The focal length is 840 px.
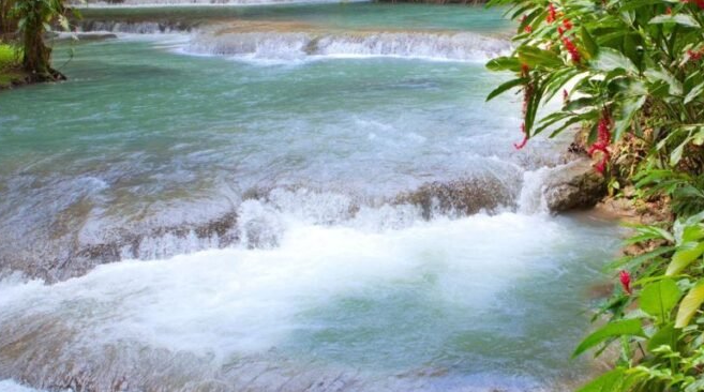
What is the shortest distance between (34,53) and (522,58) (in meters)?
11.7

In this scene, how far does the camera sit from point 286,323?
5.41 metres

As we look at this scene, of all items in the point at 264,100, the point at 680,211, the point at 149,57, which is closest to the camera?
the point at 680,211

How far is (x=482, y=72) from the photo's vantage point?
13.1 m

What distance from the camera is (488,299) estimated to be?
18.8 feet

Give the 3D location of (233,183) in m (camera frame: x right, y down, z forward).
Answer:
(-1.06, -0.11, 7.41)

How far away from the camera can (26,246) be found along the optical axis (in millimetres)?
6446

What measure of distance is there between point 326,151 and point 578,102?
17.6ft

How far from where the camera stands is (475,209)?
745cm

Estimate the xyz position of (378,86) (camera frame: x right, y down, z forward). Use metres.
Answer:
(0.37, -1.55, 11.93)

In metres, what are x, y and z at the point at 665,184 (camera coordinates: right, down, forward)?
(1.18, -0.04, 3.22)

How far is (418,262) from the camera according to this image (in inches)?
255

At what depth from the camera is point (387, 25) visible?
17.7 metres

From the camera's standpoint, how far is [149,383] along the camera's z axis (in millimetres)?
4858

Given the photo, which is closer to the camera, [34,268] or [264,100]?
[34,268]

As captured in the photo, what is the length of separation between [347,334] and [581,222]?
295 cm

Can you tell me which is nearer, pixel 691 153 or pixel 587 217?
pixel 691 153

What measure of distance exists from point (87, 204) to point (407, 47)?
9.19m

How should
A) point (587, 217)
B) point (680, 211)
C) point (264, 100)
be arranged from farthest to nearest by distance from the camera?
point (264, 100) → point (587, 217) → point (680, 211)

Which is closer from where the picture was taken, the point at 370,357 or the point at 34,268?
the point at 370,357

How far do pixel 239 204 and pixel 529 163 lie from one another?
2.82 m

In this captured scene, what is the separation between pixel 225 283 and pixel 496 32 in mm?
10500

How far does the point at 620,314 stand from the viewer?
2.75 meters
